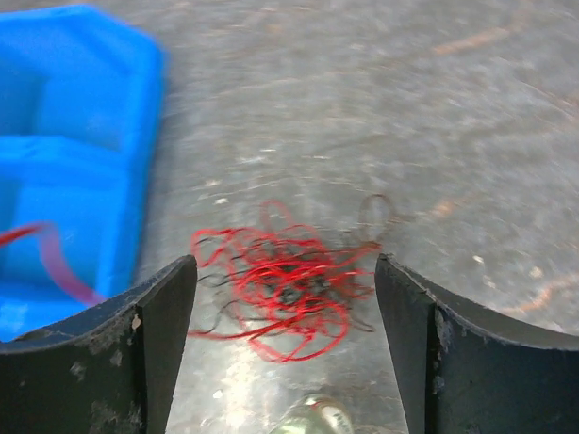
[request] Camera distance of the surface at (75, 69), in inches? A rough figure will do. Digits only.
[reply] 18
[request] Depth estimate for the surface at (518, 41), please. I need it in inches. A rough figure will do. Digits only.
[reply] 14
[request] Let me know the depth of the surface at (117, 8). I need it in inches. A rough figure will do. Digits only.
[reply] 20
[request] I want to know how far the surface at (198, 193) is from the camera. I need it in inches. A rough figure will do. Digits only.
[reply] 17
